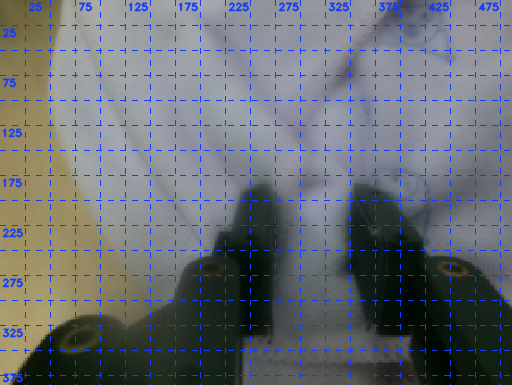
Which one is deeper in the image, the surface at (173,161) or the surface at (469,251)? the surface at (173,161)
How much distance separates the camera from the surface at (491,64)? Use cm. 9.8 cm
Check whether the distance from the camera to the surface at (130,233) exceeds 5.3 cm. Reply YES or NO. YES
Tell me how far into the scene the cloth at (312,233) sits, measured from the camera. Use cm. 9.4 cm
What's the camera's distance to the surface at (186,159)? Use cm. 11.5 cm
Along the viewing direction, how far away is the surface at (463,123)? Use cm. 9.6 cm
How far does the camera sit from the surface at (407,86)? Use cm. 11.0 cm
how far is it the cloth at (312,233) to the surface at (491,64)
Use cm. 7.4 cm
